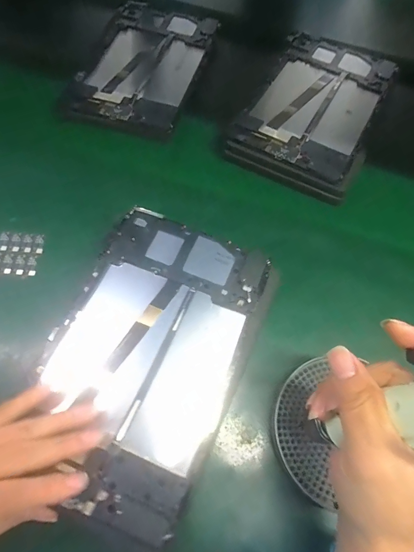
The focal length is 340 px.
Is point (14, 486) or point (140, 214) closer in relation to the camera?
point (14, 486)

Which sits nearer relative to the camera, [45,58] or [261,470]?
[261,470]

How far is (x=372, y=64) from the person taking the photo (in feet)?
1.520

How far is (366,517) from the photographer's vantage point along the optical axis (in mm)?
170

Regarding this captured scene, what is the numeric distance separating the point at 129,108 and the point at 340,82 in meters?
0.278

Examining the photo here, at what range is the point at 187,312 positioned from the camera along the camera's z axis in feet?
0.959

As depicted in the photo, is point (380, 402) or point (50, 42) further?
point (50, 42)

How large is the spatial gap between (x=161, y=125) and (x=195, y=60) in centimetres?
13.6

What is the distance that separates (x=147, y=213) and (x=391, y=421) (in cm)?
26.2

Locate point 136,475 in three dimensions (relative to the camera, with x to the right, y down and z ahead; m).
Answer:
(-0.050, 0.141, 0.240)

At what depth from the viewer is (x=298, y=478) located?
10.21 inches

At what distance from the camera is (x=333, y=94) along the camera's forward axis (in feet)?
1.429

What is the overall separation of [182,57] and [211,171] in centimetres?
19.8

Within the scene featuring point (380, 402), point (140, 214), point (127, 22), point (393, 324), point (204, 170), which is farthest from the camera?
point (127, 22)

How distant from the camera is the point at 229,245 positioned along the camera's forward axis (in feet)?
1.061

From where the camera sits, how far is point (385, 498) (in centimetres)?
16.1

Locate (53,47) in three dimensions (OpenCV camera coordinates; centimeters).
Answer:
(-31.4, -46.8, 69.5)

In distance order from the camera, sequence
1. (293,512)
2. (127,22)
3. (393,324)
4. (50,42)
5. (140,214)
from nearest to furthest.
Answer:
(393,324) → (293,512) → (140,214) → (127,22) → (50,42)

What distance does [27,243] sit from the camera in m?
0.342

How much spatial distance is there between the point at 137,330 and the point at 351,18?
931mm

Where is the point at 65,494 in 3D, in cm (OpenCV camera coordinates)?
(-8.9, 13.7, 21.2)

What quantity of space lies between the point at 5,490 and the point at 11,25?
0.786 m

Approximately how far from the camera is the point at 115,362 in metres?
0.276
